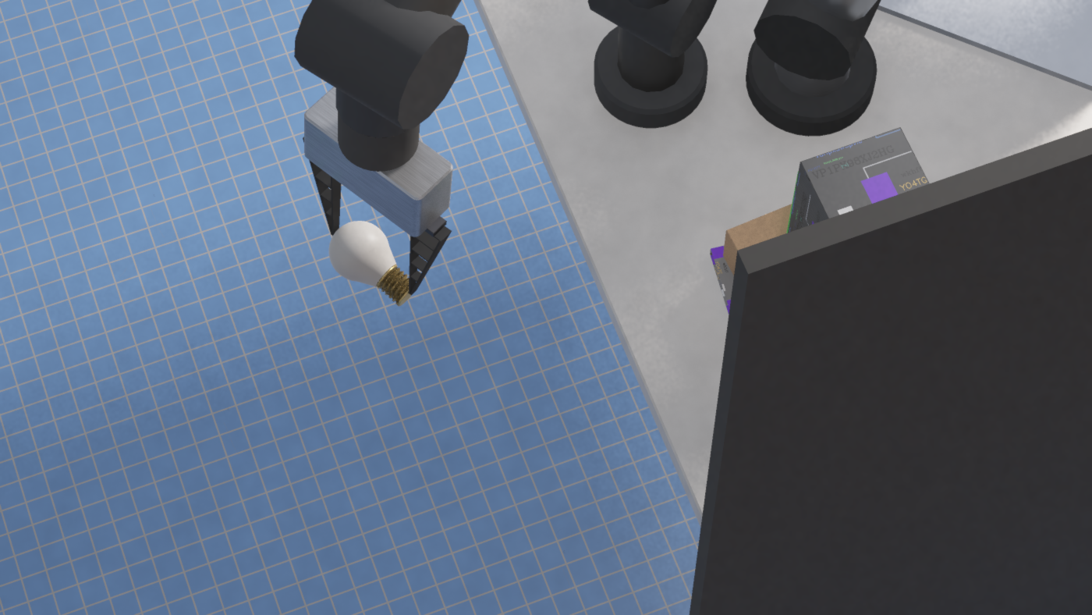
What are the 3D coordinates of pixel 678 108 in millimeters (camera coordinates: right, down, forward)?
(133, -200, 2365)

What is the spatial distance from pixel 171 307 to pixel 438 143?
17.50 inches

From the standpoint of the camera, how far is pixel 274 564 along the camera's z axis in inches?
121.42

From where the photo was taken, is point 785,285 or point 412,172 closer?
point 785,285

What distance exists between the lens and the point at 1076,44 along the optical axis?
2.417 m

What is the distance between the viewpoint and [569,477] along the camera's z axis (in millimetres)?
3131

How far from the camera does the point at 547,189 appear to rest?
3319 mm

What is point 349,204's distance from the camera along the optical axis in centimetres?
331.3

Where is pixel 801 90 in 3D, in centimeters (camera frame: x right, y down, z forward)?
(25.6, -21.7, 235.9)

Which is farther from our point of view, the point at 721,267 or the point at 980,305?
the point at 721,267

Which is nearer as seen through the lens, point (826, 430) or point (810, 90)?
point (826, 430)

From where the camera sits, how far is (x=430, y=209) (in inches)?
72.77

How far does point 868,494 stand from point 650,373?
239 millimetres

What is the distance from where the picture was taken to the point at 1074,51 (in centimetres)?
241.4

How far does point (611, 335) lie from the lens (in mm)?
3220

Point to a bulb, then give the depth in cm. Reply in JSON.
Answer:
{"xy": [368, 259], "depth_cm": 198.0}

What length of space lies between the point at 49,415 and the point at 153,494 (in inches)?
7.37

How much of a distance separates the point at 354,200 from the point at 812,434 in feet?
4.680
